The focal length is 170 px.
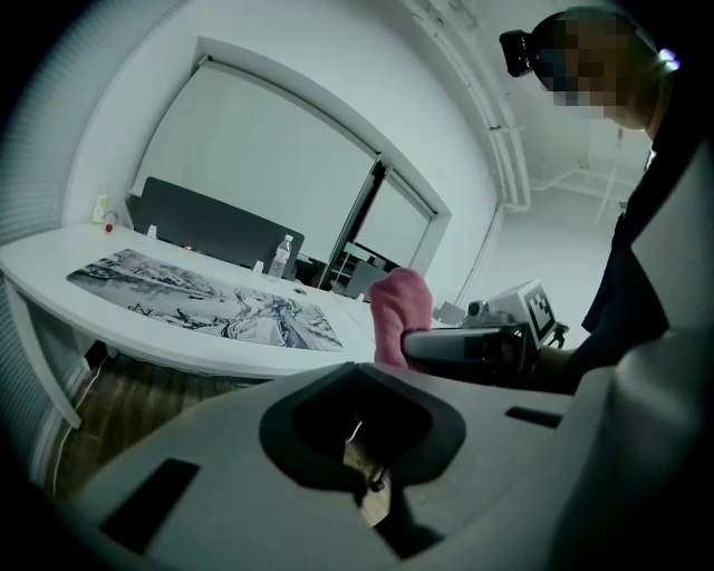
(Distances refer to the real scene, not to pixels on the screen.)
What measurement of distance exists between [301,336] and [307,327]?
0.058 meters

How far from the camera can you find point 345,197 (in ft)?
3.390

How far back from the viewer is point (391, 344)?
0.465 ft

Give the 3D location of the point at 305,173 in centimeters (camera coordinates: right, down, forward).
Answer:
(-29.7, -63.4, 85.3)

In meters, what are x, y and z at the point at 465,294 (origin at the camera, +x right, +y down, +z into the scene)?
(1.590, 0.180, 2.200)

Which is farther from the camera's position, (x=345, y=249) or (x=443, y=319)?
(x=443, y=319)

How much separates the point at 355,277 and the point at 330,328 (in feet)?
1.635

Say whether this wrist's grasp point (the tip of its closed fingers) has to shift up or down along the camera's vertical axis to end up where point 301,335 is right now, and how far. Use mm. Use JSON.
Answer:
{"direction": "down", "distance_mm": 100}

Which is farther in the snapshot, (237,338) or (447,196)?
(447,196)

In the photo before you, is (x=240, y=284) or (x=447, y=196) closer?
(x=240, y=284)

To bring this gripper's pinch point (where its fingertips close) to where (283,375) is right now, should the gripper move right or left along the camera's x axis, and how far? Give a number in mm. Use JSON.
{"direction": "left", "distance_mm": 161}

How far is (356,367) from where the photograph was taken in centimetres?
9.9

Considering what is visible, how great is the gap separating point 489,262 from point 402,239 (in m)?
1.749

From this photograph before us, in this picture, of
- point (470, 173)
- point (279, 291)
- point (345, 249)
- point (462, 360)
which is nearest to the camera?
point (462, 360)

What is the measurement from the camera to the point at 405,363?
13.6cm

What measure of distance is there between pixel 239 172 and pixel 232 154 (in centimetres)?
10.6

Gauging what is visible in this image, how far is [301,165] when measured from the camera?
0.825 meters

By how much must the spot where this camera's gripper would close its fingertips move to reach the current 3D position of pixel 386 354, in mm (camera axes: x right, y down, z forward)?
(18, 10, 30)

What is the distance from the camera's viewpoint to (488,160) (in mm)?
1506

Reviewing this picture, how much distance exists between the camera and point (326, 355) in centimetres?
43.4

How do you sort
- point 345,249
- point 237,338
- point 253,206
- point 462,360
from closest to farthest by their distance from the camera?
1. point 462,360
2. point 237,338
3. point 253,206
4. point 345,249

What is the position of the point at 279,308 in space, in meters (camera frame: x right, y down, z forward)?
(-0.265, 0.089, 0.546)

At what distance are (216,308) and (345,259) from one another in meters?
0.969

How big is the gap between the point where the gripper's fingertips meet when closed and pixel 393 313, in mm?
54

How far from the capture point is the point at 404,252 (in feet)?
5.111

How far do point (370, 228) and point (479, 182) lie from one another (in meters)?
1.552

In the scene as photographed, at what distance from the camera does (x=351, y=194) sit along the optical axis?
41.17 inches
